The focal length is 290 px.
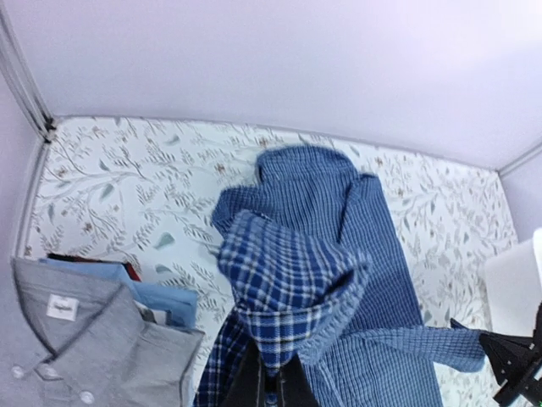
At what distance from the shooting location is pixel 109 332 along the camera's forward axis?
0.741ft

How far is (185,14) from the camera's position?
0.294m

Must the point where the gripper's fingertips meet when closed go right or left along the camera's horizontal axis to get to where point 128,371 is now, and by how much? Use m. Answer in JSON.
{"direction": "left", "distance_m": 0.139}

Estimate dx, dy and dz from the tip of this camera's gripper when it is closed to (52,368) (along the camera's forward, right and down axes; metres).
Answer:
(0.091, -0.201, 0.105)

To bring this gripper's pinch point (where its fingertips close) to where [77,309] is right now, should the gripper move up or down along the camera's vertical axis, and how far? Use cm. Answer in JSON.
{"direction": "down", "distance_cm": 5.5}

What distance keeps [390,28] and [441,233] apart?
0.409 metres

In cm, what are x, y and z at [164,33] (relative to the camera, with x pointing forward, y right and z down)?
(31.4, -13.4, -21.4)

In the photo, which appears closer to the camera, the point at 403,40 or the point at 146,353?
the point at 146,353

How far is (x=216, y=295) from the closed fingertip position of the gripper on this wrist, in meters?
0.296

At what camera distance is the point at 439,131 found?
538mm

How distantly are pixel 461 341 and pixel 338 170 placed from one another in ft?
1.118

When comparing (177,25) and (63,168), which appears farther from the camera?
(63,168)

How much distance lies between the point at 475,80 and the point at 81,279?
0.648m

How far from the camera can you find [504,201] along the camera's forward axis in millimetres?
644

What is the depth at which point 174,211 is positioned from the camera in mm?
402

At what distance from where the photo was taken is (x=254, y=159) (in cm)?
47.0

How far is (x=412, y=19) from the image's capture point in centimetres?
30.3

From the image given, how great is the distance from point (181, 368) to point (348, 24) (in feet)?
1.499

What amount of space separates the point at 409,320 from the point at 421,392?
5.43 inches

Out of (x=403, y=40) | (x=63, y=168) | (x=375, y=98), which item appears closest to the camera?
(x=403, y=40)

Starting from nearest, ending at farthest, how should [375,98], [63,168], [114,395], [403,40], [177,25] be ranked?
1. [114,395]
2. [177,25]
3. [403,40]
4. [63,168]
5. [375,98]

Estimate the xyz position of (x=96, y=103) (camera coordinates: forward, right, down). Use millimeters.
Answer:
(410, -291, -162)

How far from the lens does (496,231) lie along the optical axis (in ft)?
1.906

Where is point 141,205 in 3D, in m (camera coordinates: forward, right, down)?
(0.391, -0.185, 0.008)

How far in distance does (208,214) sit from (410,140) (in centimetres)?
45.1

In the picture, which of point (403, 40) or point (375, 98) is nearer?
point (403, 40)

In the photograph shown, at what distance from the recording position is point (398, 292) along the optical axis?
0.438 meters
